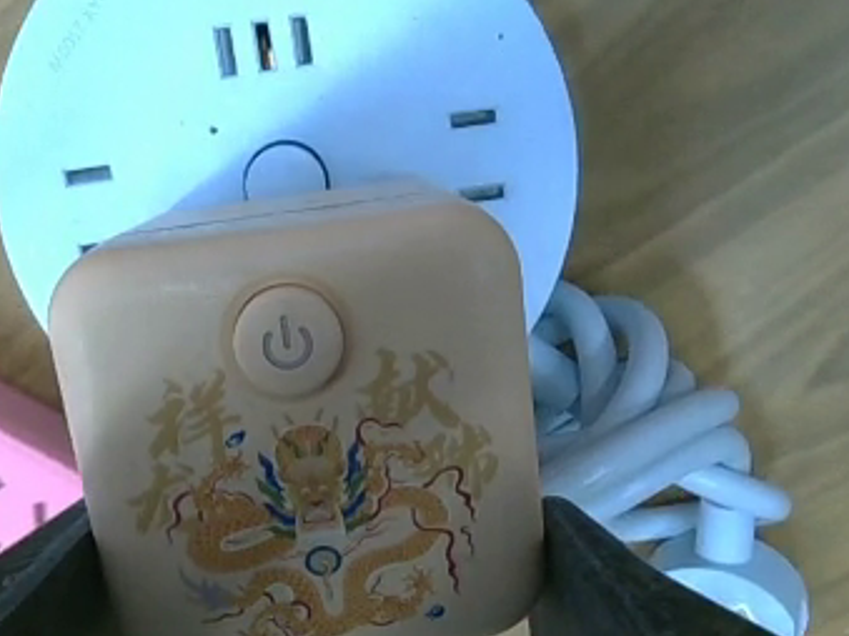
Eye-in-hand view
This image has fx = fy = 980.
Input: What's the z-distance of the round white plastic socket disc @ (276, 28) from the camera? (Unit: centimeters)
Output: 16.1 cm.
Input: Is the separation between the power button and the tool tip below 2 cm? Return a boolean.
Output: False
Input: Quick one: lateral offset from the jaws to the round white plastic socket disc @ (276, 28)? (Unit: centimeters)
Output: 0.9 cm to the left.
